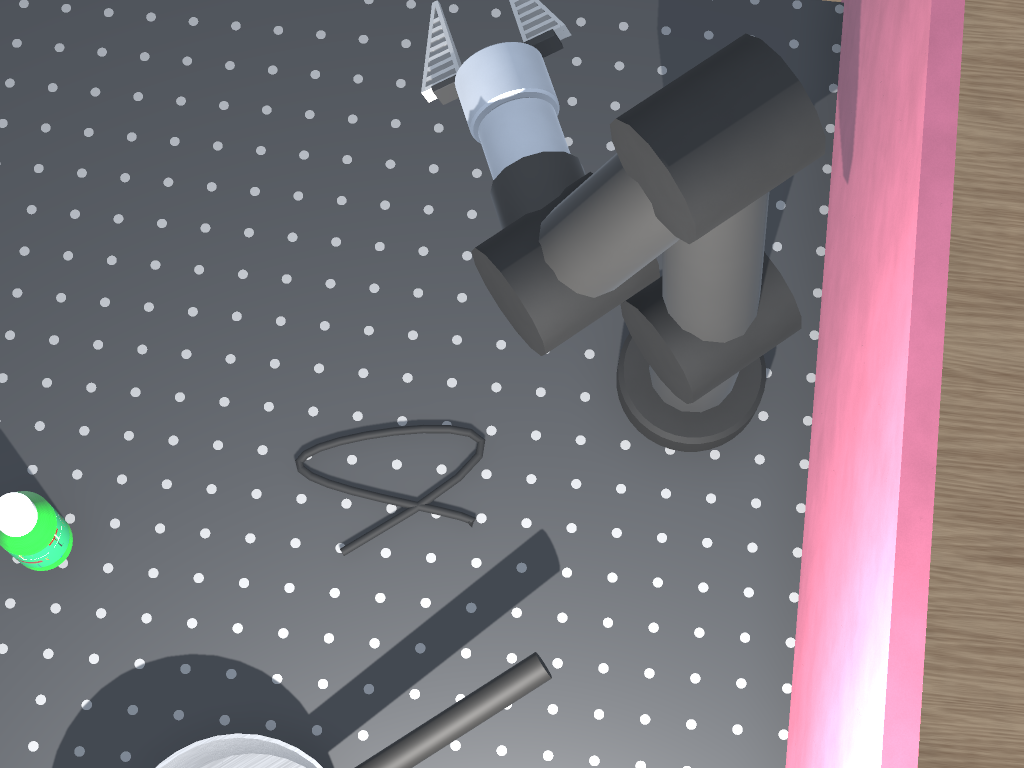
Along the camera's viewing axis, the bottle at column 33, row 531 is 1.61 m out.
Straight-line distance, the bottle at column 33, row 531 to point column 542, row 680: 0.38 m.
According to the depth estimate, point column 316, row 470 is 1.72 m from the camera.
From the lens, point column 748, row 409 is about 1.70 m away.
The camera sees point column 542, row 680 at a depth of 1.56 m.
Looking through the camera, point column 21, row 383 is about 1.74 m away.
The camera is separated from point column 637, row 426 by 1.72 m.
